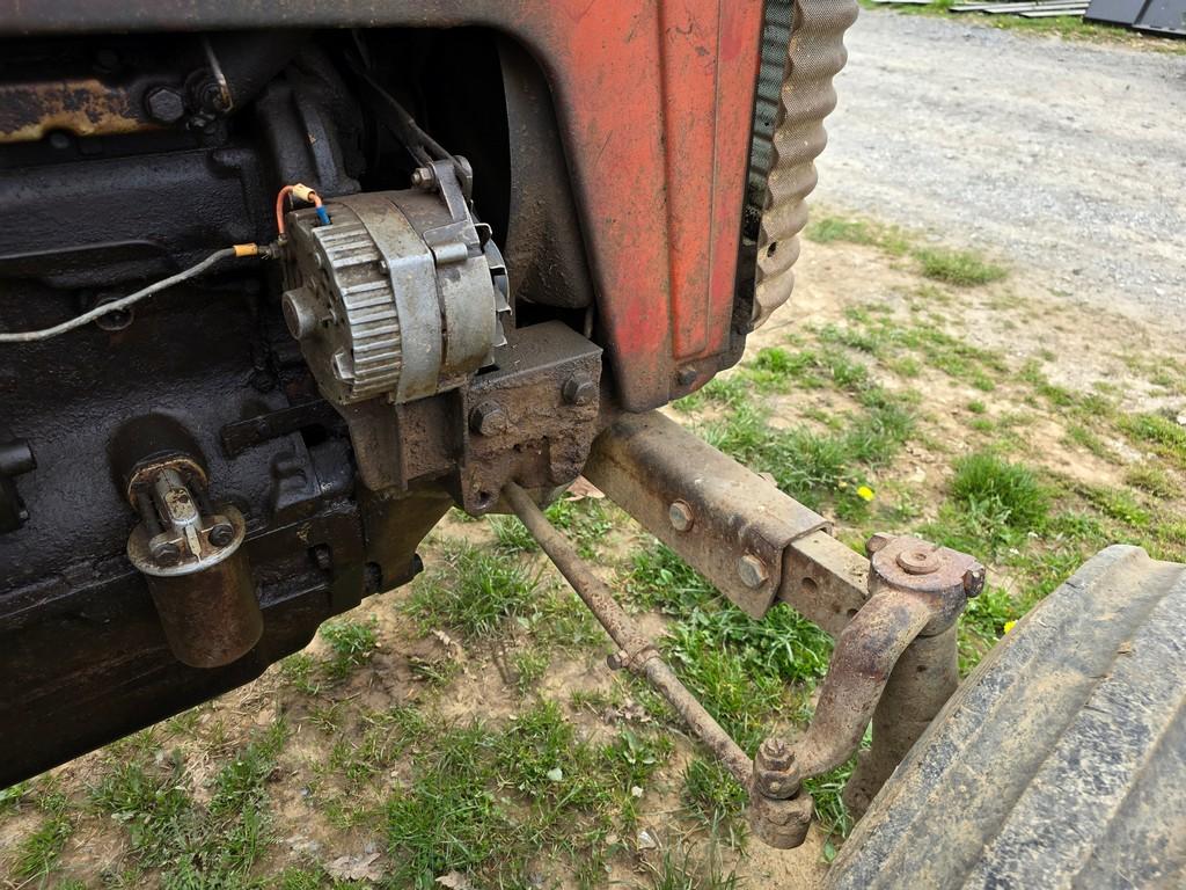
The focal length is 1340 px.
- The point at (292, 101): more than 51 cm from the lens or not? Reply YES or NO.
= YES
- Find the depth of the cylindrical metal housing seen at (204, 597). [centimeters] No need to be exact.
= 93
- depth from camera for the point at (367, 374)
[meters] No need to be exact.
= 0.85
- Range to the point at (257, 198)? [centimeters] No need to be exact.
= 93
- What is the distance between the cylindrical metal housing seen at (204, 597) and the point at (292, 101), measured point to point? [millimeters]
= 350
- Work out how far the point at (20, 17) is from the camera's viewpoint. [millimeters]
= 748
